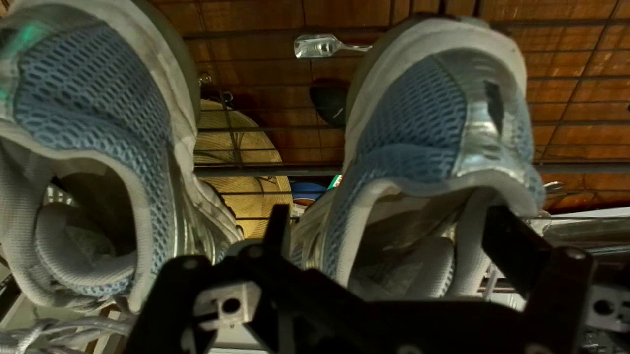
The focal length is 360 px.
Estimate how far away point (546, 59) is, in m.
0.513
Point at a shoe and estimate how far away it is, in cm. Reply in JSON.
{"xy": [440, 146], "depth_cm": 12.7}
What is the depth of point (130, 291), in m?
0.165
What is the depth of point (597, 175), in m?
0.642
